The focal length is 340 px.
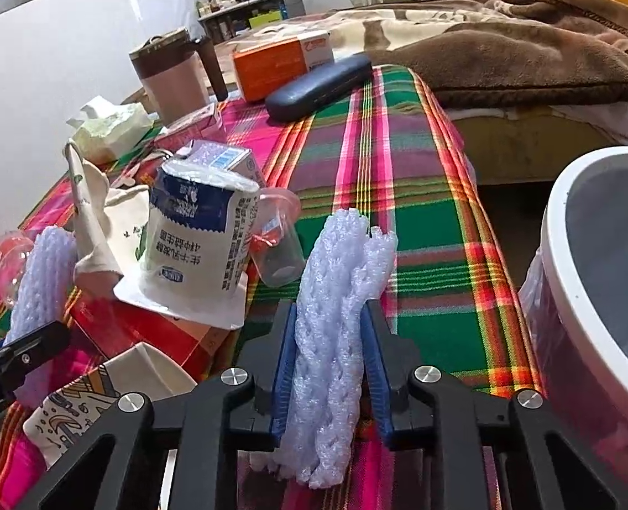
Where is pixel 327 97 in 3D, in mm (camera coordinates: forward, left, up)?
(344, -14, 171)

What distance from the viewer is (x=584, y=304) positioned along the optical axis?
0.380 ft

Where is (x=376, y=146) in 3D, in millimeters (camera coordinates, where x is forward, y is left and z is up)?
(254, -49, 85)

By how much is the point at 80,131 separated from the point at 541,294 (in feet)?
1.912

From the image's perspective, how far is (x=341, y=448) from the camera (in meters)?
0.094

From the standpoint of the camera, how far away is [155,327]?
155mm

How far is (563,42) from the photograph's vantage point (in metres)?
0.420

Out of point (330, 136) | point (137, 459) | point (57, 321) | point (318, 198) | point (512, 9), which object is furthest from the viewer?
point (512, 9)

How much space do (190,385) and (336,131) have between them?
245mm

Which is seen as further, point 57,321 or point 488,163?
point 488,163

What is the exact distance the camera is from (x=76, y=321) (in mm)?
173

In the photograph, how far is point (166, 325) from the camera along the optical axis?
0.154 metres

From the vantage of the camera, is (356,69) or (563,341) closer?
(563,341)

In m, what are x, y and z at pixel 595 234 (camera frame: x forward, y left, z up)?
(0.199, -0.219, 0.011)

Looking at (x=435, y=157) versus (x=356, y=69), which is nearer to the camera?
(x=435, y=157)

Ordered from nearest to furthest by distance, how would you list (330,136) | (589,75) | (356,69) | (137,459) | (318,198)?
(137,459)
(318,198)
(330,136)
(356,69)
(589,75)

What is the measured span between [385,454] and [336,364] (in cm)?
4.0

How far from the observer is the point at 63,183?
1.412 feet

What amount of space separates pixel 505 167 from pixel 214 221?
2.002 feet

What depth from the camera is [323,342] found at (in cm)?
10.9

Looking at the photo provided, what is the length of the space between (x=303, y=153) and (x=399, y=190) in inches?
4.02

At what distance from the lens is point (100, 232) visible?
14.4cm

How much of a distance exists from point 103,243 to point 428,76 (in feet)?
1.897
